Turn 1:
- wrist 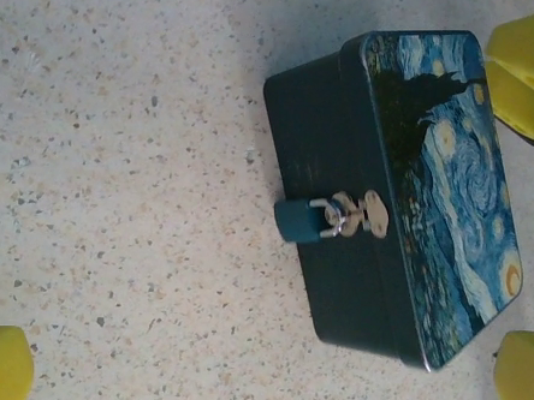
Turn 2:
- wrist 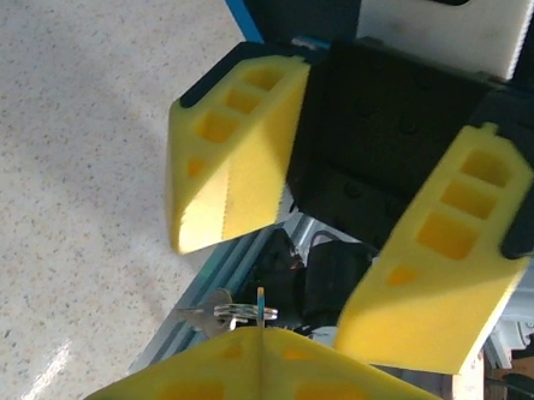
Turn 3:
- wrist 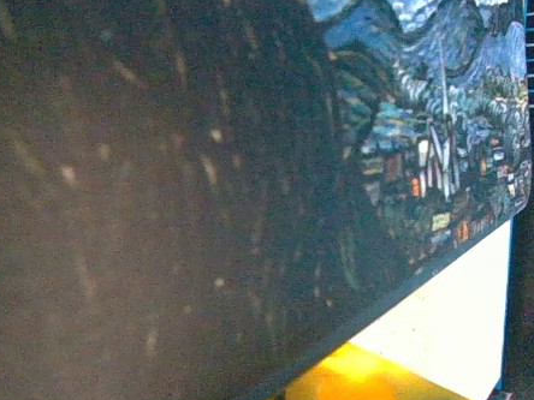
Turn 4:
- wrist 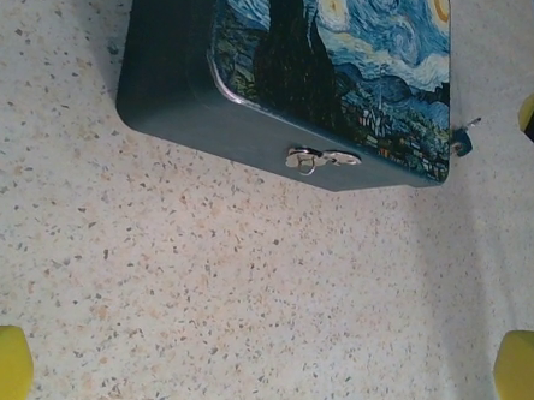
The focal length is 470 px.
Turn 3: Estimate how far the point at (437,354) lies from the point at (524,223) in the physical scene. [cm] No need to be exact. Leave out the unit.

31

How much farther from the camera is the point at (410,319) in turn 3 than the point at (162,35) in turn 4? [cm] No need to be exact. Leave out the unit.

13

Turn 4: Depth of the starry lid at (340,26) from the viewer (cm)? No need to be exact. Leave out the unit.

21

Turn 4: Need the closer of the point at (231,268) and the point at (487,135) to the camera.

point at (231,268)

